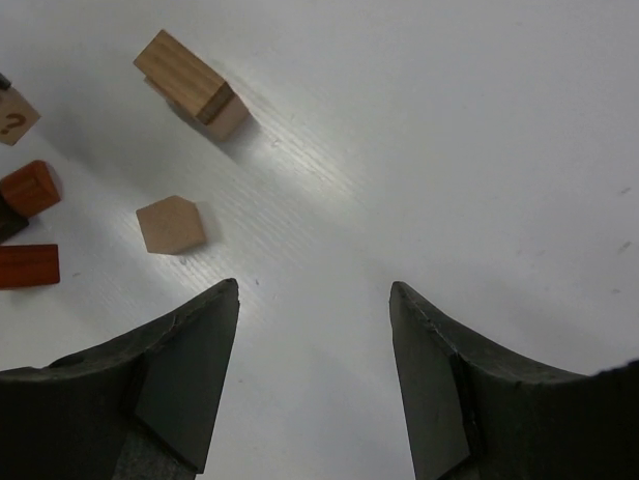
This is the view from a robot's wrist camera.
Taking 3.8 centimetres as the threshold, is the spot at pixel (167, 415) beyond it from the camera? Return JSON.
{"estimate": true}
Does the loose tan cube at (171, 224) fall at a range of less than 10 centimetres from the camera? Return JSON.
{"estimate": false}
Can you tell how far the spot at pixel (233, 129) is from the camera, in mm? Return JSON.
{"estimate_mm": 293}
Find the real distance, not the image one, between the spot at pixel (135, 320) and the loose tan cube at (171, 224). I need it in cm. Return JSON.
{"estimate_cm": 8.2}
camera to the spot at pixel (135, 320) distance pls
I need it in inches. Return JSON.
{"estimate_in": 11.6}
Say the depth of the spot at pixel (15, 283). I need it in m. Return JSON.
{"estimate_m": 0.288}
